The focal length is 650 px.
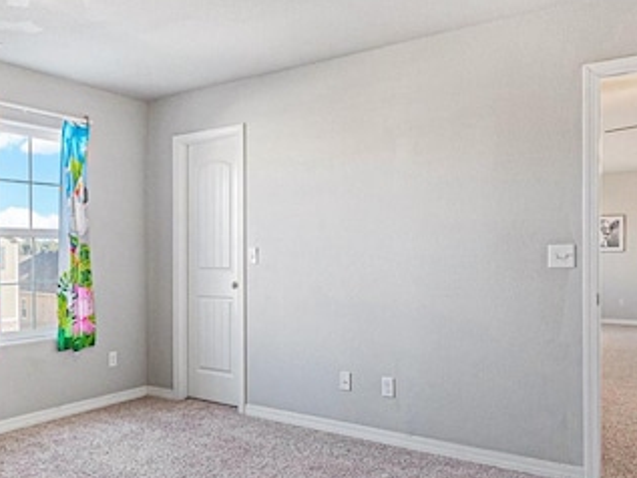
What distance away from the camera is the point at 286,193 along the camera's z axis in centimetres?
463

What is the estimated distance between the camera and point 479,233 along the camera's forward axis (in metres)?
3.87

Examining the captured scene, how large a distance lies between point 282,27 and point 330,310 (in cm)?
184

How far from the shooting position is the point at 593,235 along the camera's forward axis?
3.54 metres

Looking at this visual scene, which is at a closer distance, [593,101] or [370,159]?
[593,101]

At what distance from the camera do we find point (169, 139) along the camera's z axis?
5233 millimetres

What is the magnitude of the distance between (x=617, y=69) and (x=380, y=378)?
7.12 feet

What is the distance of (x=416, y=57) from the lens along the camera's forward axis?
4096mm

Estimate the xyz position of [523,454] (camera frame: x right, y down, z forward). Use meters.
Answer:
(1.11, 1.19, 3.67)

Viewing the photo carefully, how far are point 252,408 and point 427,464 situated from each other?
4.96ft

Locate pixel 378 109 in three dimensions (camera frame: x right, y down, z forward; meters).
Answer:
(0.36, -0.82, 4.23)

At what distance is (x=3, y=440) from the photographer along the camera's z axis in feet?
12.9

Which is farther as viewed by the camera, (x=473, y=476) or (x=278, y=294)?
(x=278, y=294)

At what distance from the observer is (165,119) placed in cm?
527

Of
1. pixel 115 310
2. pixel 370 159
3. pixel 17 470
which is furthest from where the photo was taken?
pixel 115 310

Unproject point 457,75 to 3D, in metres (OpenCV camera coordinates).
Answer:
(0.79, -0.95, 3.96)

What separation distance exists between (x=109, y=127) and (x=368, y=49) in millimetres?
2134

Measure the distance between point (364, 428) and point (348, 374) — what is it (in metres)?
0.36

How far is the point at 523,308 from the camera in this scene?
3.72 m

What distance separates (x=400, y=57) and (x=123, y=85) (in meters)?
2.10

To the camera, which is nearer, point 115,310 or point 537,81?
point 537,81

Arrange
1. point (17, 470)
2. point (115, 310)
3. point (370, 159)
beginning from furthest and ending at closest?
point (115, 310) > point (370, 159) > point (17, 470)

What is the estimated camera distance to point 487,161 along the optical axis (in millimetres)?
3859
